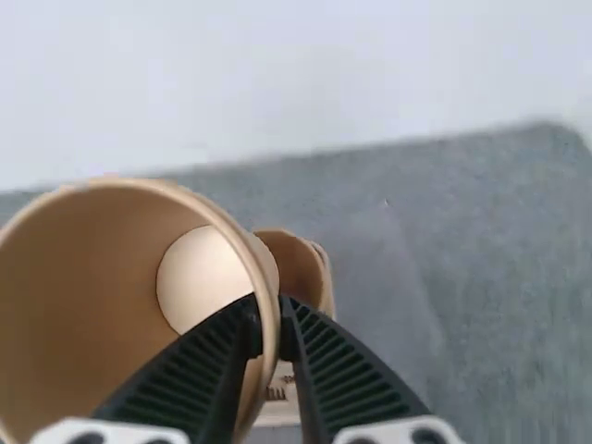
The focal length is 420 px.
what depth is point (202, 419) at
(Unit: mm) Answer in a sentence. The depth is 81 mm.
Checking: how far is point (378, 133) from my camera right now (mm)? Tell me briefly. About 553 mm.
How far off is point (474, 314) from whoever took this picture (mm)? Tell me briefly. 407 mm from the camera.
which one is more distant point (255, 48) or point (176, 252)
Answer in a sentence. Point (255, 48) sits farther back.
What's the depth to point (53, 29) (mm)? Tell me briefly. Maybe 378 mm.
